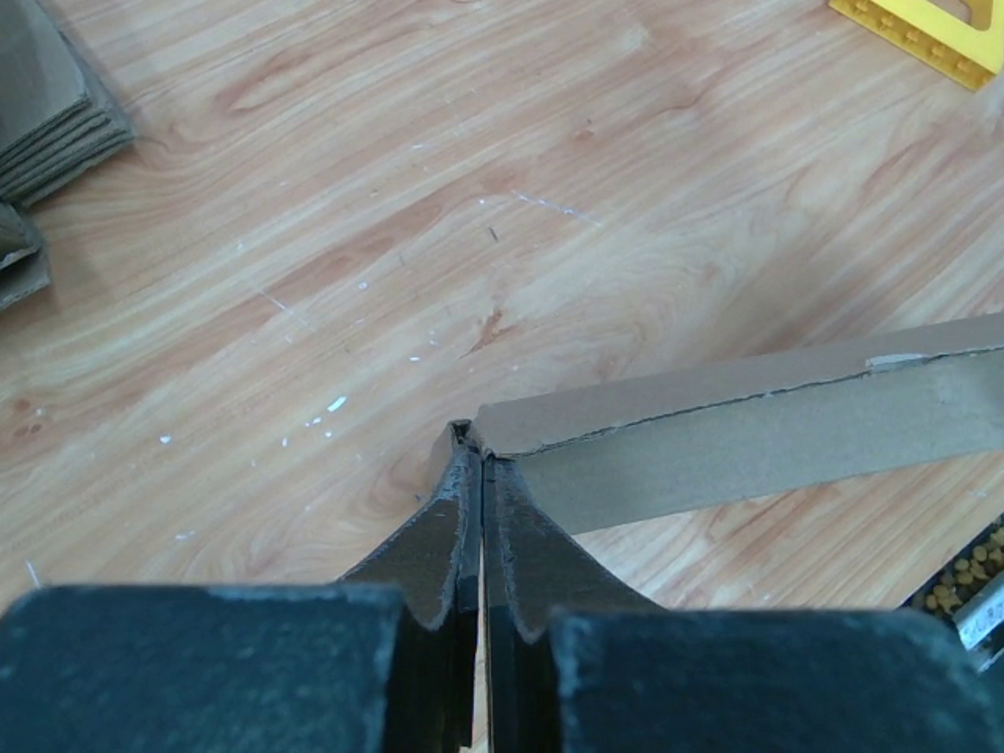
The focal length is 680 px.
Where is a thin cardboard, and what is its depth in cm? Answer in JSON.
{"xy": [720, 432], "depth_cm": 15.1}
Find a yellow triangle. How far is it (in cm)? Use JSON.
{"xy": [960, 47], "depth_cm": 35.8}
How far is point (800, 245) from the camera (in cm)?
33.4
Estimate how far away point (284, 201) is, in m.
0.305
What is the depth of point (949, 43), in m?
0.358
